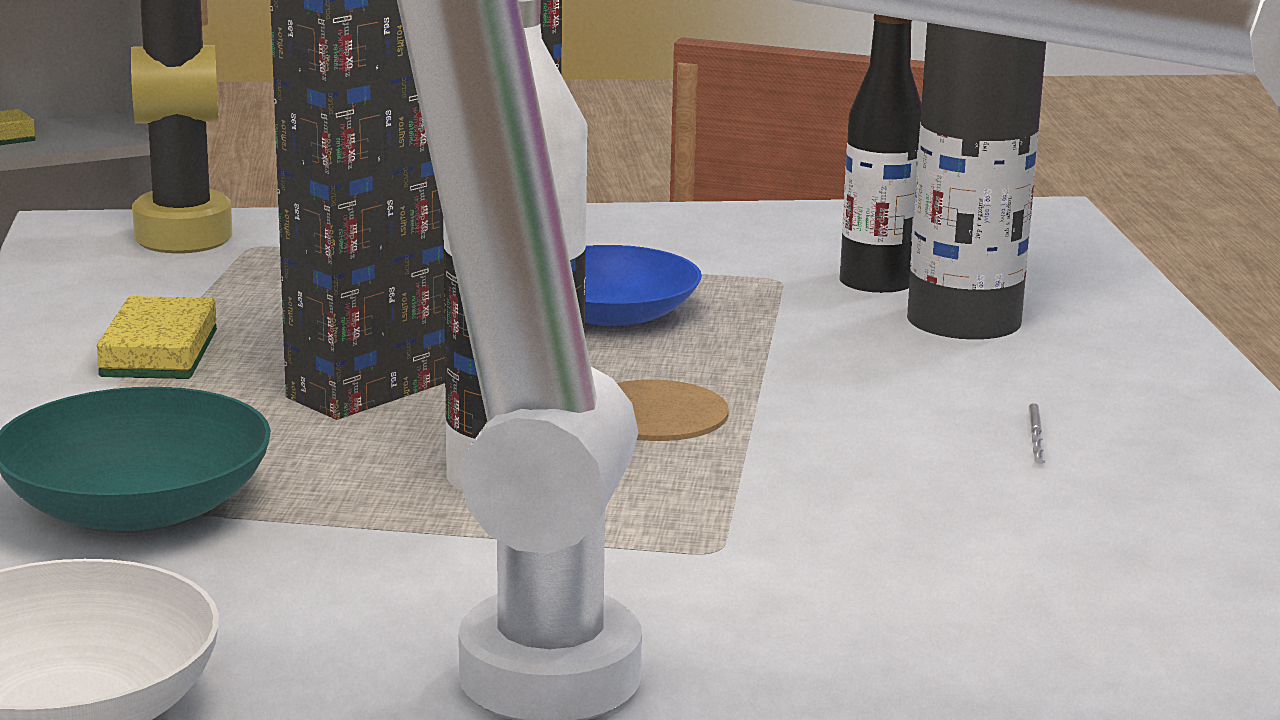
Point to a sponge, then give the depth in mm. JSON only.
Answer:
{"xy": [157, 337], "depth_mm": 1598}

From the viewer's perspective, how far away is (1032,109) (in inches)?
65.14

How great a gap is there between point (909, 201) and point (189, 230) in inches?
23.01

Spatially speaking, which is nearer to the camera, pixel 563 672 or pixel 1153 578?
pixel 563 672

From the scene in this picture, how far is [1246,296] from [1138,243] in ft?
1.211

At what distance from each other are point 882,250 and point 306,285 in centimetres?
49.7

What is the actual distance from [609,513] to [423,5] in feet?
1.444

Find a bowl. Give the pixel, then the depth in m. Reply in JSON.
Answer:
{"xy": [132, 455], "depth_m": 1.446}

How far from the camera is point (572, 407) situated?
112.6cm

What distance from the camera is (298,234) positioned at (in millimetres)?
1507

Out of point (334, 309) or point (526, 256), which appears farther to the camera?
point (334, 309)

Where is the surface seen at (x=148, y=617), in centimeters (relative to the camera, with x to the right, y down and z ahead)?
(-26.5, 13.9, 121.5)

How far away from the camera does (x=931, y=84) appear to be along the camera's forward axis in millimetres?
1659

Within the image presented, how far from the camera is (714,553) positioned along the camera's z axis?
1354mm

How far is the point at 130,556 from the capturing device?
1.334m

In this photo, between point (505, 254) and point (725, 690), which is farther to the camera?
point (725, 690)

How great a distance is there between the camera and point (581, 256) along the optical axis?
138.7 centimetres

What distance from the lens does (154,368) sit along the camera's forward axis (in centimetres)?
159.2

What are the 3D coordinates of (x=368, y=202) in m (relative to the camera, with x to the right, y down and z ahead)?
(-0.180, -0.105, 1.499)
